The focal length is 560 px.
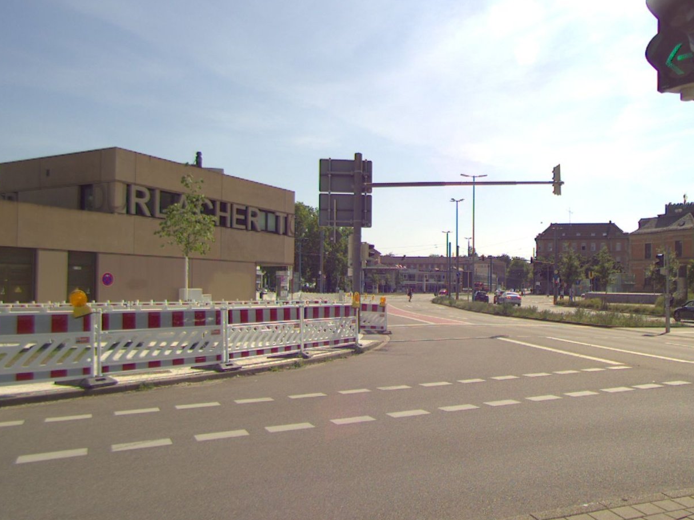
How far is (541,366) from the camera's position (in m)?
10.1

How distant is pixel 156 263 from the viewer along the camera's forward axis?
2922 centimetres

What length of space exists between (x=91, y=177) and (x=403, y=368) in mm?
22592

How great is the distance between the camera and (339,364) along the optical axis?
433 inches

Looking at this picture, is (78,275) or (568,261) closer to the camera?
(78,275)

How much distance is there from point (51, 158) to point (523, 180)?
2271 centimetres

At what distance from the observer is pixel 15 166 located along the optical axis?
3129cm

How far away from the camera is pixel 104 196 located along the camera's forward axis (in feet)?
90.3

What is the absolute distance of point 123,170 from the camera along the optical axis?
27800mm

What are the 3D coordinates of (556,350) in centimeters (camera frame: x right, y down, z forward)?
(492, 204, 1267)

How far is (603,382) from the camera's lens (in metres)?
8.29

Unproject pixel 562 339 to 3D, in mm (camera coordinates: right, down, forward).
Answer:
(6294, 2231, 15669)

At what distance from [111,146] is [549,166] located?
19.5m

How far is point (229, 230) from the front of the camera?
33437 mm

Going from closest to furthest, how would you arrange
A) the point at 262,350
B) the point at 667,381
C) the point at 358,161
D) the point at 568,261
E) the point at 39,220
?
the point at 667,381 < the point at 262,350 < the point at 358,161 < the point at 39,220 < the point at 568,261

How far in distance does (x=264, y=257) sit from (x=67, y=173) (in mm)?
11238

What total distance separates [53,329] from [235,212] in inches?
1000

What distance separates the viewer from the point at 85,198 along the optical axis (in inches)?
1156

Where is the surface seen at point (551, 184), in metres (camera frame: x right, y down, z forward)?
(8.20, -2.91, 21.69)

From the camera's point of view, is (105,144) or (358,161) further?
(105,144)

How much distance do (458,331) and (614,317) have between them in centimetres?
1148

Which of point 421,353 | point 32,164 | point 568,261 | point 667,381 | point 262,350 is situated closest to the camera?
point 667,381

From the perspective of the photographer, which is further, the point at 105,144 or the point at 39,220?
the point at 105,144
